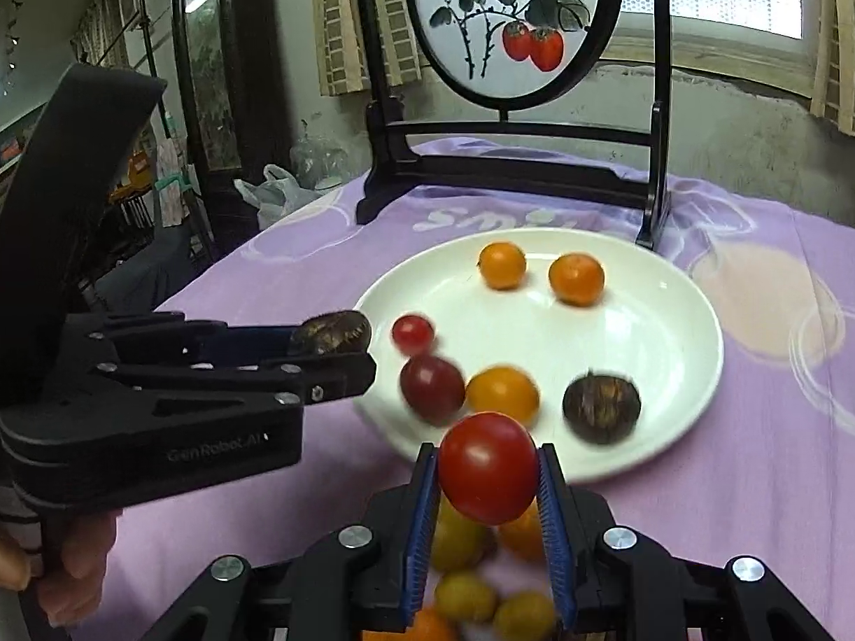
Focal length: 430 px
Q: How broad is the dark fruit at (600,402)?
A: 1.7 inches
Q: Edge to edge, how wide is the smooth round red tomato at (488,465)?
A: 1.1 inches
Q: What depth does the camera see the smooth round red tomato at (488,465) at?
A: 4.2 inches
